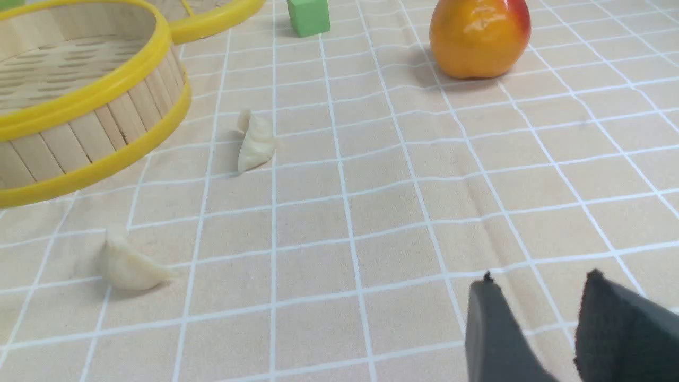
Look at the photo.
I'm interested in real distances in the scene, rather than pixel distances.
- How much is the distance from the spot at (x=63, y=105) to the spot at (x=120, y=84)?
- The 3D distance between the spot at (x=63, y=105) and the spot at (x=120, y=84) comes to 4.1 centimetres.
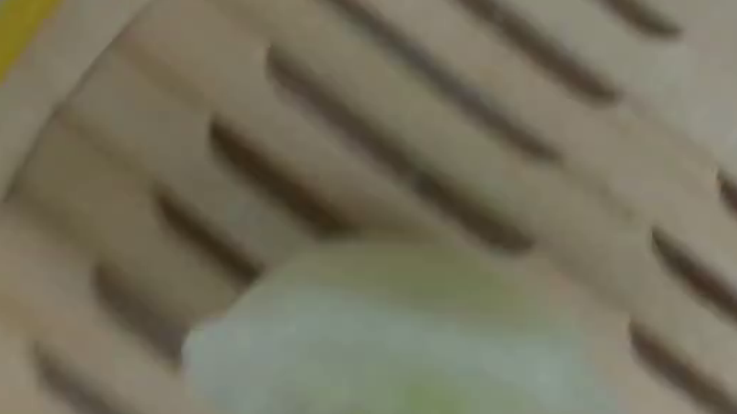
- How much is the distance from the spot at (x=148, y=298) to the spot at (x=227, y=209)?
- The 3D distance between the spot at (x=148, y=298) and the spot at (x=227, y=209) comes to 1.9 centimetres.
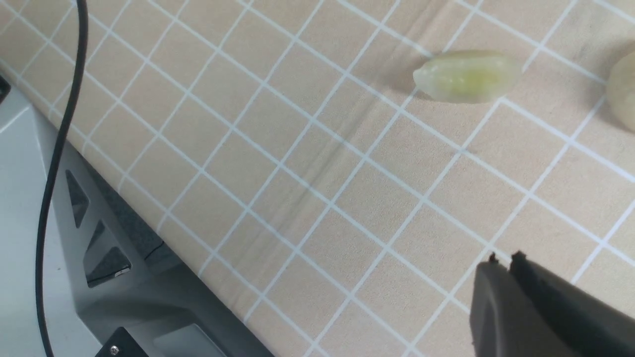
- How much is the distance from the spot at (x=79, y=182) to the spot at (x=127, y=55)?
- The 3D distance between the spot at (x=79, y=182) and the spot at (x=127, y=55) comes to 17.3 centimetres.
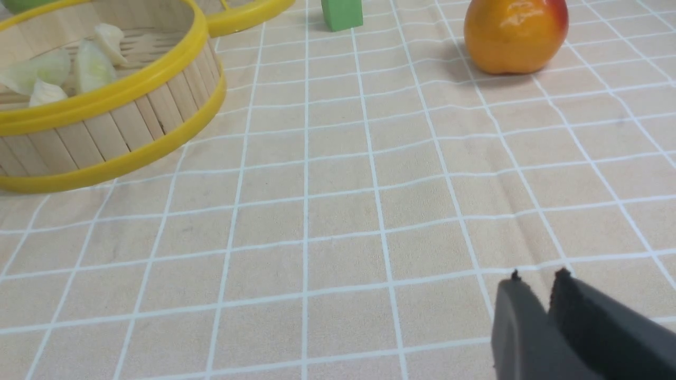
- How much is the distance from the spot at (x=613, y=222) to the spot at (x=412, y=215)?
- The 3D distance between the spot at (x=613, y=222) and the spot at (x=412, y=215) comes to 11.6 centimetres.
